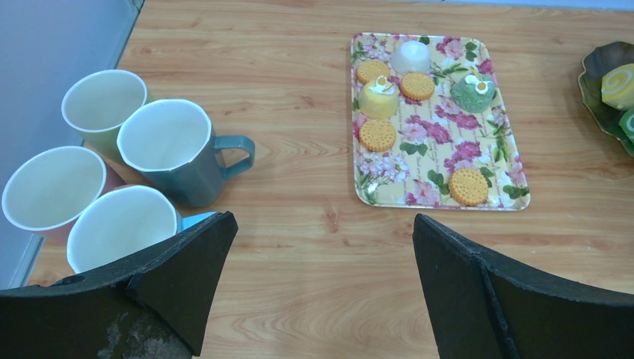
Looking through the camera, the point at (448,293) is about 0.108 metres away.
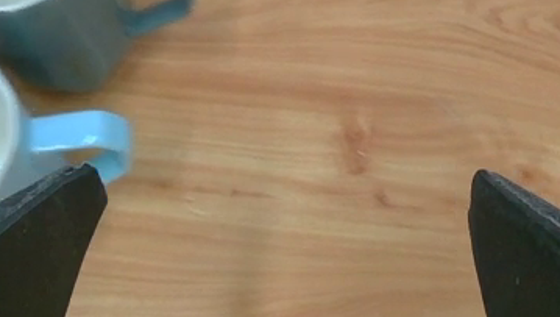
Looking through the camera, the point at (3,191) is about 0.247 metres away.
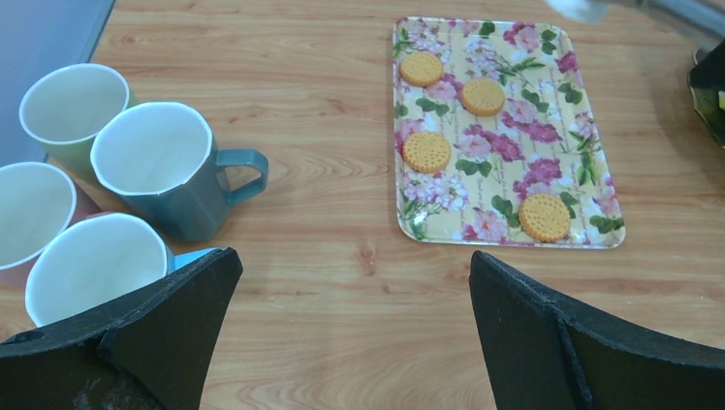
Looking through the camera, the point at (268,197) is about 0.404 metres away.
